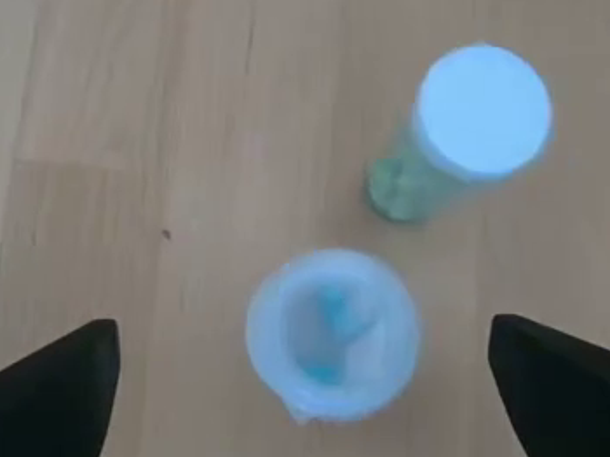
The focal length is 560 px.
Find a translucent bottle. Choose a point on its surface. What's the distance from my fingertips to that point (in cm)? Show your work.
Where the fingertips would meet: at (318, 343), depth ≈ 10.9 cm
Translucent bottle: at (473, 136), depth ≈ 10.8 cm
Forward = object depth - fingertip depth = 10.8 - 10.9 = -0.1 cm
Right of the fingertips ≈ 3.0 cm
Down from the fingertips ≈ -4.0 cm
Straight-line distance = sqrt(forward^2 + right^2 + down^2) = sqrt((-0.1)^2 + 3.0^2 + (-4.0)^2) = 5.0 cm
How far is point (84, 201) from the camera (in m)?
0.167
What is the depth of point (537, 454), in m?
0.094
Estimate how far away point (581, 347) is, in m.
0.089
